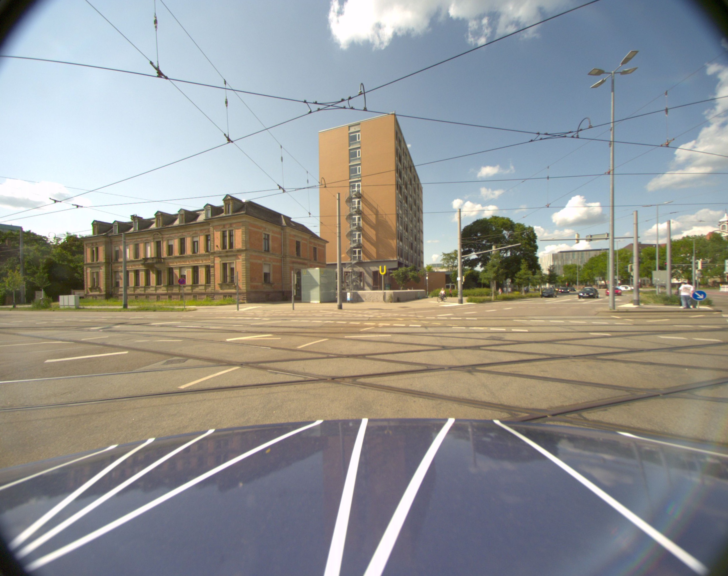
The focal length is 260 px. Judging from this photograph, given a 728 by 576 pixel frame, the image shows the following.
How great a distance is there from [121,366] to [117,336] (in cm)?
574

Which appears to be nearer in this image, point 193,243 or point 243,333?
point 243,333

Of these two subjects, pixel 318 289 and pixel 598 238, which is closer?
pixel 598 238

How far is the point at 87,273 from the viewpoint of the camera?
43.5 meters

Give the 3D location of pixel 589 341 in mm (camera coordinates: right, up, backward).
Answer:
(7098, -1594, -8088)

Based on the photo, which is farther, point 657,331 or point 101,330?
point 101,330

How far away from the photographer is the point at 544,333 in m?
9.72

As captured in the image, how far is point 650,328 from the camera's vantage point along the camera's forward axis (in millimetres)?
10350

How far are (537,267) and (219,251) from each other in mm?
66444

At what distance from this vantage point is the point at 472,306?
2798 cm

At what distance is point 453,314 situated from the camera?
18.7 m

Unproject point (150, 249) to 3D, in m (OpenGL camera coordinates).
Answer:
(-32.55, 6.24, -38.80)

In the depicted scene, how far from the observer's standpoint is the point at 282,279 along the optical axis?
37.3 meters

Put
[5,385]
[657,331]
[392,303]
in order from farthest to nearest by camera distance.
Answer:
1. [392,303]
2. [657,331]
3. [5,385]

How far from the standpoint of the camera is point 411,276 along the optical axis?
50468 mm

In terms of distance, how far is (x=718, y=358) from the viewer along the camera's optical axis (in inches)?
238

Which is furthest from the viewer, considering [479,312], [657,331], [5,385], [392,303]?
[392,303]

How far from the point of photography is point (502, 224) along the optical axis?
61.8 m

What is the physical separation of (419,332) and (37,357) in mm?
11495

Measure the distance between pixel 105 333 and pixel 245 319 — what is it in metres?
5.80

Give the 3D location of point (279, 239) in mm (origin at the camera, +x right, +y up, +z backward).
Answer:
(-12377, 7412, -36771)

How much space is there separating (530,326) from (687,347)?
4.55 m

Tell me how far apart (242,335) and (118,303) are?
3739 centimetres
